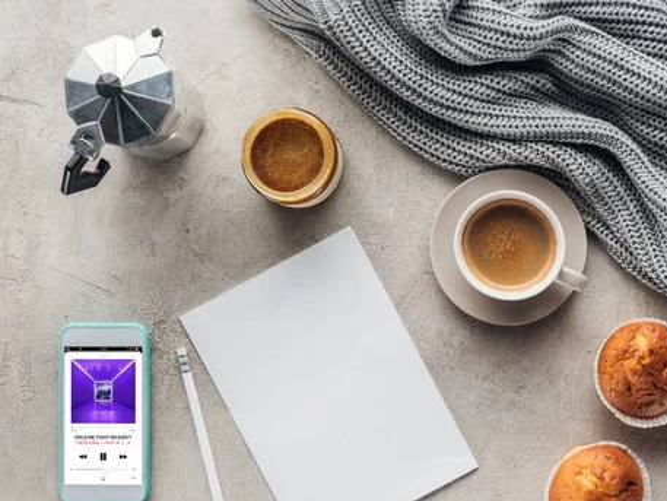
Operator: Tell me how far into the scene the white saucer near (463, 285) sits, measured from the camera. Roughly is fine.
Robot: 959 millimeters
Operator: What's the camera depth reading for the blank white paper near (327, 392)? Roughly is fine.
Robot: 973 millimeters
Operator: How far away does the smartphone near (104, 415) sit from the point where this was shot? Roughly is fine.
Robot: 972 millimeters
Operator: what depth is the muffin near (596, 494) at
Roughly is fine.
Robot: 911 millimeters
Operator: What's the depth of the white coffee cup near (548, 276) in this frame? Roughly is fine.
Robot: 920 millimeters
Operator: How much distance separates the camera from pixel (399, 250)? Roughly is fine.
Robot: 972 millimeters
